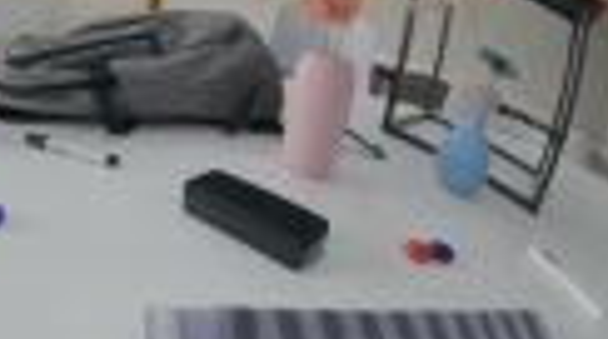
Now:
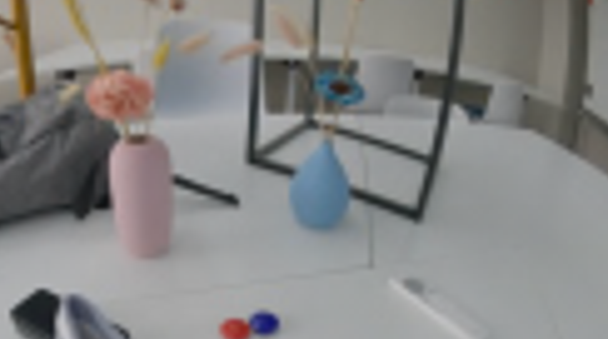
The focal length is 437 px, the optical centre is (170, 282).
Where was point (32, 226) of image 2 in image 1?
[176, 132]
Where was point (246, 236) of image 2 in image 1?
[399, 183]
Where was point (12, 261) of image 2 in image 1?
[160, 154]
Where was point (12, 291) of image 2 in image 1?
[166, 177]
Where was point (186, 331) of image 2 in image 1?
[369, 243]
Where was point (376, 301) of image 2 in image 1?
[521, 261]
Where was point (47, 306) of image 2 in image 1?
[227, 184]
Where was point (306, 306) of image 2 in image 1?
[468, 249]
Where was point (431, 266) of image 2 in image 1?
[553, 249]
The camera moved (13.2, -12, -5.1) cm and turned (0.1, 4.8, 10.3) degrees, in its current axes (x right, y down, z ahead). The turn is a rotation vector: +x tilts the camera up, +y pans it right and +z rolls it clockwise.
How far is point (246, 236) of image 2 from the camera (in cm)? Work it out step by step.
In image 1: (399, 183)
Lens distortion: too large to triangulate
Estimated depth ~ 60.3 cm
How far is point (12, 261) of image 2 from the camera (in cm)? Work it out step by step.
In image 1: (160, 154)
Lens distortion: too large to triangulate
Estimated depth ~ 57.3 cm
